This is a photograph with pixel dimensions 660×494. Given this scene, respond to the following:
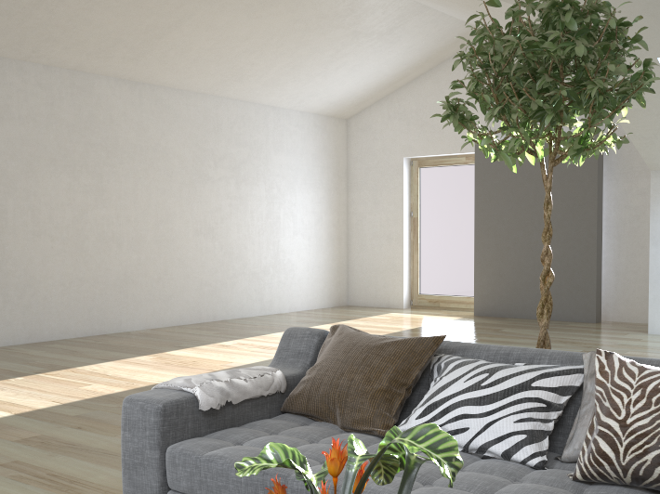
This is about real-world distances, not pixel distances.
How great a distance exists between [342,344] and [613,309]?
7758 millimetres

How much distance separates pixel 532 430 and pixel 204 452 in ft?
3.22

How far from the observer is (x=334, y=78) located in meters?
10.7

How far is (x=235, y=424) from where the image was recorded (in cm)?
286

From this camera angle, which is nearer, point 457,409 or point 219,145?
point 457,409

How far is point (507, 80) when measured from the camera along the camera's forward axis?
3127mm

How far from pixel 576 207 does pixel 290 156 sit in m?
3.84

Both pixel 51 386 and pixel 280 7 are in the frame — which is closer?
pixel 51 386

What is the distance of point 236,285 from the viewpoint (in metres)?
10.5

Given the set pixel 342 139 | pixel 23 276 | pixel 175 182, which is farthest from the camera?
pixel 342 139

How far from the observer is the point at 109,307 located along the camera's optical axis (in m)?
8.90

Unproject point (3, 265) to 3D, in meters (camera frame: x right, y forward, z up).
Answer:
(-3.14, 7.92, -0.18)

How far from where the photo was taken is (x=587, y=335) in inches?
337

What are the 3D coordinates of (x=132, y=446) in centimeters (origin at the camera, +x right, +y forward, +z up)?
(-64, 266, -65)

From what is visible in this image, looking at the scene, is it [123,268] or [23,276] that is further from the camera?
[123,268]

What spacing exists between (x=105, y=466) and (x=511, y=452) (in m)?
2.16

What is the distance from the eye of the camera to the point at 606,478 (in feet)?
6.92

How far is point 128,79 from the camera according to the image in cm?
910

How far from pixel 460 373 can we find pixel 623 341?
19.9ft

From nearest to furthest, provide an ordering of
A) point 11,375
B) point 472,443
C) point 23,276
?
point 472,443 → point 11,375 → point 23,276

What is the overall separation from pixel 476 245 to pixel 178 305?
12.8ft

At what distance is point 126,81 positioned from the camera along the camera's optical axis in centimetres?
910

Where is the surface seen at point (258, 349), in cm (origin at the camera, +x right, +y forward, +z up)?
(-66, 763, -96)
